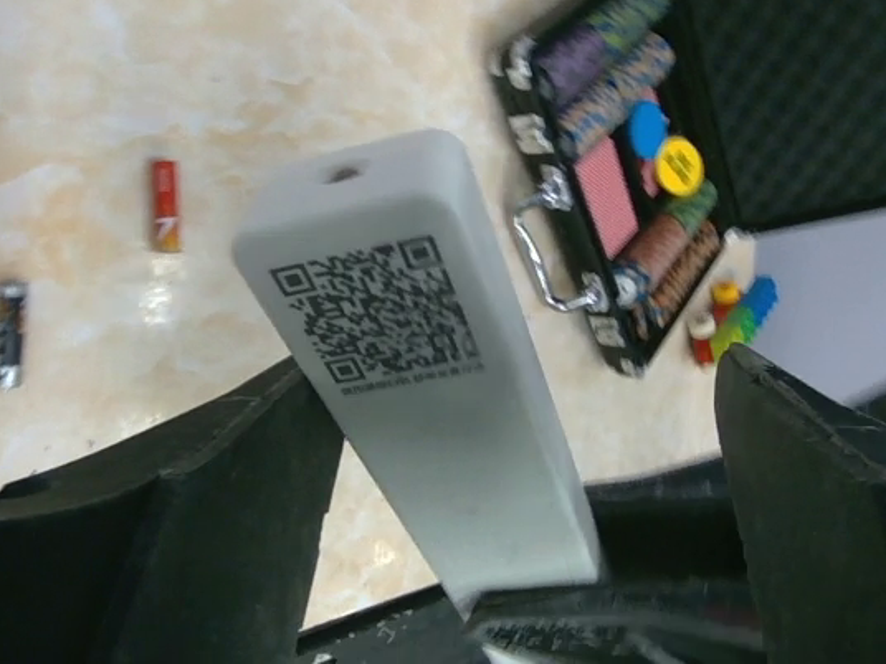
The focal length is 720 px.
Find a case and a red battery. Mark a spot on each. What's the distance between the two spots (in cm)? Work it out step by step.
Case: at (805, 94), depth ≈ 64.5 cm
Red battery: at (162, 167), depth ≈ 32.9 cm
Offset in the image plane ≈ 43.5 cm
Depth offset = 64.5 - 32.9 = 31.6 cm
Distance = sqrt(offset in the image plane^2 + depth offset^2) = sqrt(43.5^2 + 31.6^2) = 53.8 cm
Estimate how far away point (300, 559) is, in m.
0.113
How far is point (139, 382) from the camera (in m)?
0.332
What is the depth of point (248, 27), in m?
0.361
